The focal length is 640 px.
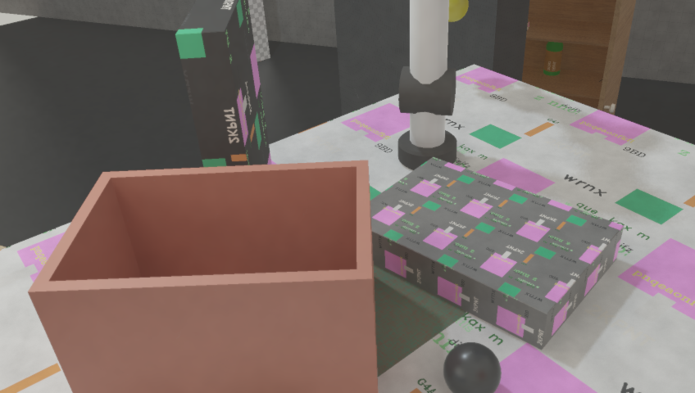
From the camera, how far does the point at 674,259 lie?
0.800 meters

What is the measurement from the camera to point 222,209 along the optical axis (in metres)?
0.735

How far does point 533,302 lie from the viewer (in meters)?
0.674

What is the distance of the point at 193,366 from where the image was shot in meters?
0.608

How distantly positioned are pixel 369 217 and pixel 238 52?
0.312 metres

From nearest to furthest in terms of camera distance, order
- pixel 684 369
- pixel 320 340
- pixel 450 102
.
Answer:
pixel 320 340 < pixel 684 369 < pixel 450 102

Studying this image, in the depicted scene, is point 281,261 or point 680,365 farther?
point 281,261

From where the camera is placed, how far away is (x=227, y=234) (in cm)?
75.5

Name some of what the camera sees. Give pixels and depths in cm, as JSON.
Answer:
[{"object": "ball", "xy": [472, 369], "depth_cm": 60.9}, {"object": "box", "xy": [492, 247], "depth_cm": 75.4}]

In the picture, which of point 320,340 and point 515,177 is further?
point 515,177

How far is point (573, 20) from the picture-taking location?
7.412 ft

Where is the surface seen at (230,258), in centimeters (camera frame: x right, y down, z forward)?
(-14.1, 7.5, 77.5)

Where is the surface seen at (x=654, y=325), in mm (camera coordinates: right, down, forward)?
(340, 143, 710)

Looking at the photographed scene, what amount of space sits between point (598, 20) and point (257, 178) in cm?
189.6

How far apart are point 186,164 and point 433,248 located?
6.917 ft

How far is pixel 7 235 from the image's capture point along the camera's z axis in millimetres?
2347

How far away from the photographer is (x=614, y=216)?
34.67 inches

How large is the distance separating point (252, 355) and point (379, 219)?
0.910 ft
